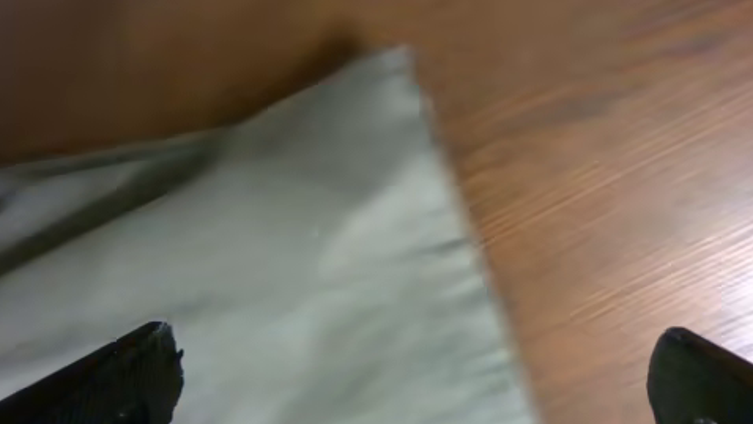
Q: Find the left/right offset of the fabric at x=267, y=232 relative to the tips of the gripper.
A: Left: 0.070 meters
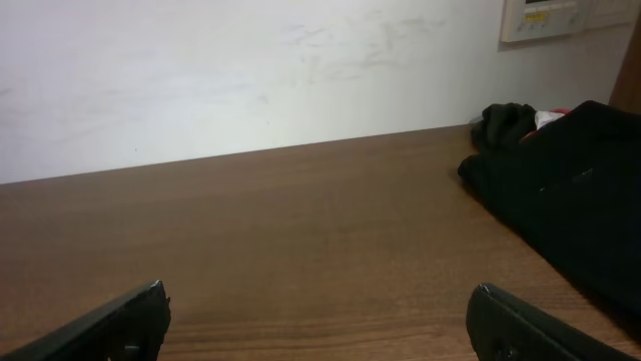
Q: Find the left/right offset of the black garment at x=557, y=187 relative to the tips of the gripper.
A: Right: 0.272 meters
